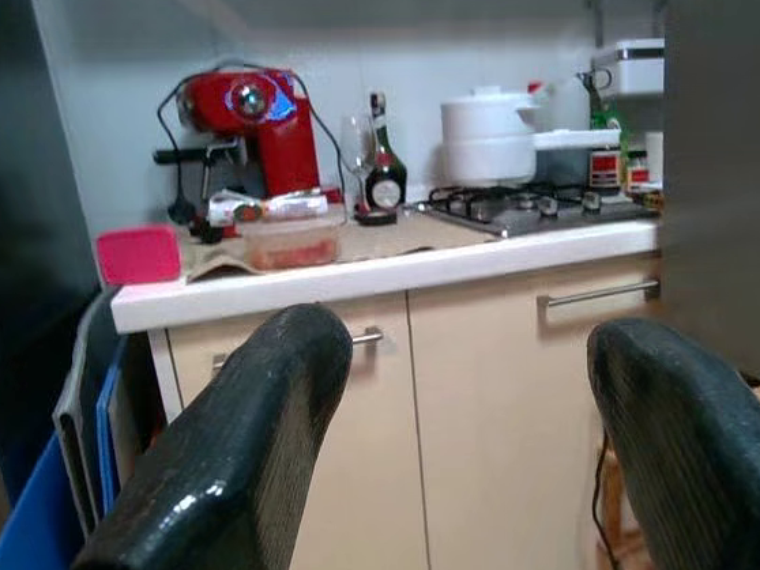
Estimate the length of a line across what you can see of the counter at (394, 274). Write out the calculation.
Actual span ≈ 72.1 cm
Opposite edges: (112, 312), (655, 240)
Span in the image = √((655 - 112)² + (312 - 240)²) = 548 px
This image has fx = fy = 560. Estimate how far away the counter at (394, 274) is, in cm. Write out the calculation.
Distance from the camera = focal length × actual span / span in the image = 560 × 72.1 / 548 = 73.7 cm
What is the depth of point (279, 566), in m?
0.071
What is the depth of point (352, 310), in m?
0.710
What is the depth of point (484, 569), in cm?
89.7
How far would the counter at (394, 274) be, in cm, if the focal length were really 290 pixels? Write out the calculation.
Distance from the camera = focal length × actual span / span in the image = 290 × 72.1 / 548 = 38.2 cm
